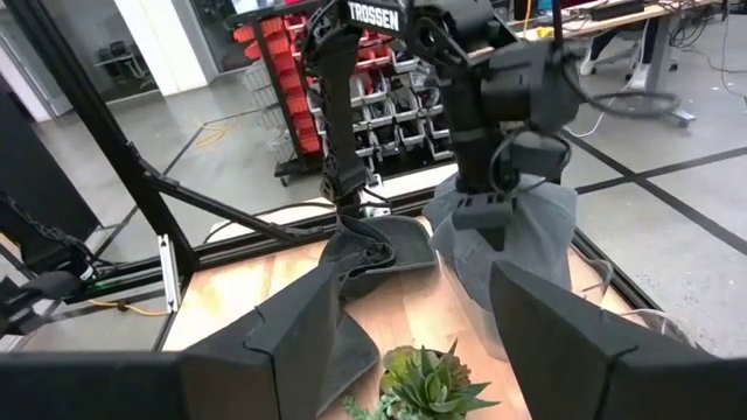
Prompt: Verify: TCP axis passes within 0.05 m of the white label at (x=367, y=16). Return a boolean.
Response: False

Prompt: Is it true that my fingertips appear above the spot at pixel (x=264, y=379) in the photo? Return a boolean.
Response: True.

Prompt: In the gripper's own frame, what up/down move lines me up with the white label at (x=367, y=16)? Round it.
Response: Go 11 cm up.

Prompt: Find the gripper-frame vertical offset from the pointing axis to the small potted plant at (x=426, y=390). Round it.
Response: You'd move 24 cm down.

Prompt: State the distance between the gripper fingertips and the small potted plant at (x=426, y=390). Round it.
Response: About 31 cm straight-line.

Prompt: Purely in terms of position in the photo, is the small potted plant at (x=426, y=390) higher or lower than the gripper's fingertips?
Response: The small potted plant at (x=426, y=390) is lower in the photo.

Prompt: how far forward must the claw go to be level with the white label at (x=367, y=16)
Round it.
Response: Estimated 39 cm.

